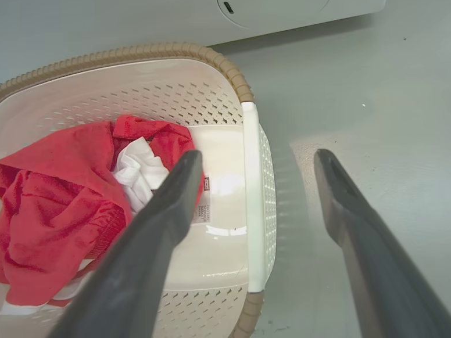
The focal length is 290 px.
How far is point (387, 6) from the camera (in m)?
0.32
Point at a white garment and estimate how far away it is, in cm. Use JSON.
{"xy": [140, 173], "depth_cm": 27.3}
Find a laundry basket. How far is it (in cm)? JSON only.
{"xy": [165, 81], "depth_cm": 25.8}
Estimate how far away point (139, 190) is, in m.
0.27
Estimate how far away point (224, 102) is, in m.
0.28
